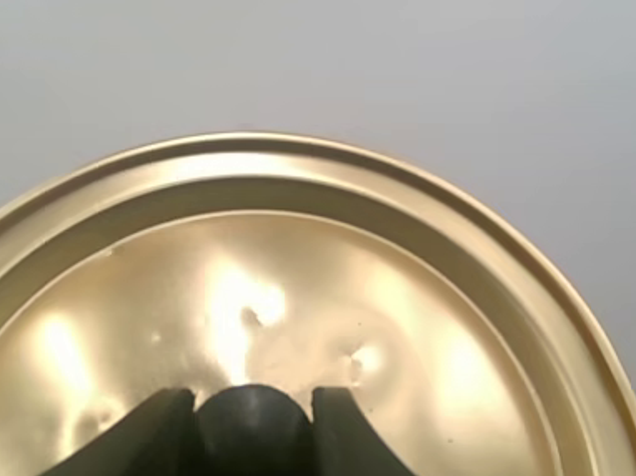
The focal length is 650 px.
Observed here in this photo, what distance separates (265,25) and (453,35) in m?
0.120

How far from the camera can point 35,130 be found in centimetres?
40.0

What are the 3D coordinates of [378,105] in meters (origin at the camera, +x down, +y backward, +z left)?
(-0.081, -0.401, -0.037)

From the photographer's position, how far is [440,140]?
1.294 ft

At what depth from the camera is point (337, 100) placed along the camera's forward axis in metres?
0.402

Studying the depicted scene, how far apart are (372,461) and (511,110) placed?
344mm

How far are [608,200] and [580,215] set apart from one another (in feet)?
0.065

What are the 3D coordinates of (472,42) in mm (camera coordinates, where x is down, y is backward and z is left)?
(-124, -410, -97)

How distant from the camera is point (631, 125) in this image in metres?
0.394

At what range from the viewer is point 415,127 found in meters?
0.396

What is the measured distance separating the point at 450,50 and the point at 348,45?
64 millimetres

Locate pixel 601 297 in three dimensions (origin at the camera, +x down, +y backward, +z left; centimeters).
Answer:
(3.6, -38.6, -17.1)

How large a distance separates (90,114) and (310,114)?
0.136m

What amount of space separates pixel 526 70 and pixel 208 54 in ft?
0.656

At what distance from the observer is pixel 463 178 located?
387 millimetres

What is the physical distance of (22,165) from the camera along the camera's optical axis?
0.393m

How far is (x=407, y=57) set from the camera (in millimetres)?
409

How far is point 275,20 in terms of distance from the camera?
1.374ft
